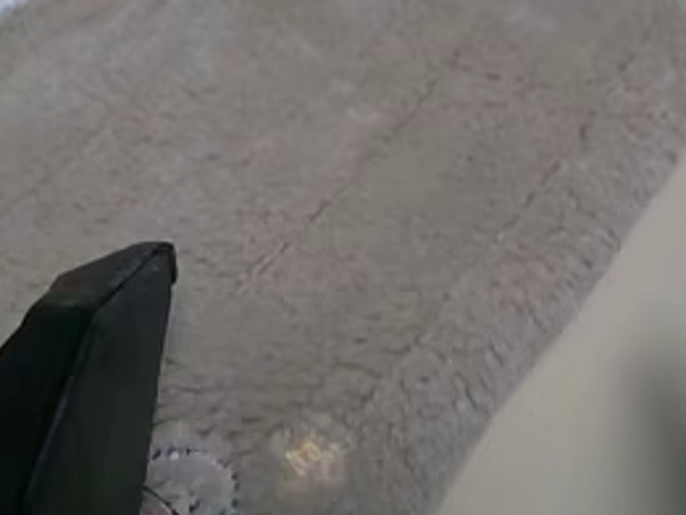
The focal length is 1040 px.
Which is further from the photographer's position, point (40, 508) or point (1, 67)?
point (1, 67)

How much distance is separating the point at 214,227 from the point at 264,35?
0.143 feet

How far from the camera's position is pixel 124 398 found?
0.353ft

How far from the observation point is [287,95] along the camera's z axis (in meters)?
0.18

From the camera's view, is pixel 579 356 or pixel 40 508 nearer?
pixel 40 508

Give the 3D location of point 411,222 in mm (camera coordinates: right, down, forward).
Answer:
(11, -6, 169)

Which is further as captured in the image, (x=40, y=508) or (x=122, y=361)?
(x=122, y=361)

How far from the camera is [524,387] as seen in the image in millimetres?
156

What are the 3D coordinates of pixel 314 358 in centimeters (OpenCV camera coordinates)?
(-0.4, 1.5, 15.5)

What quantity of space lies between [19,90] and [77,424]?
11.3 centimetres

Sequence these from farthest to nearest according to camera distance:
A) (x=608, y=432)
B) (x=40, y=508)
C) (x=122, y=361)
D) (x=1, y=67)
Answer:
(x=1, y=67)
(x=608, y=432)
(x=122, y=361)
(x=40, y=508)

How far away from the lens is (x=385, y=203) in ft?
0.56

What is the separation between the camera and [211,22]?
19.4 cm

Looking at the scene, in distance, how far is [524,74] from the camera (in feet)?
0.61

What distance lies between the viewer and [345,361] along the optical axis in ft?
0.51

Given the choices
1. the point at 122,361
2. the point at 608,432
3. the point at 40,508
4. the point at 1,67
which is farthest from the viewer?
the point at 1,67

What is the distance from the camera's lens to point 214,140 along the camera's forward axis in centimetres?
18.0

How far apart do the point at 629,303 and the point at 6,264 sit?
99 mm

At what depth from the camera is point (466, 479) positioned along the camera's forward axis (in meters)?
0.15

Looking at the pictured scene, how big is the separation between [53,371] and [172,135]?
93mm

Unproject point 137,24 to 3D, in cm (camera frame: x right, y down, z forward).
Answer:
(-3.9, -4.4, 19.6)

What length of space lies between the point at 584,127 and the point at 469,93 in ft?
0.07

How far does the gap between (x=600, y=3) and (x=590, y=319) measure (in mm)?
68
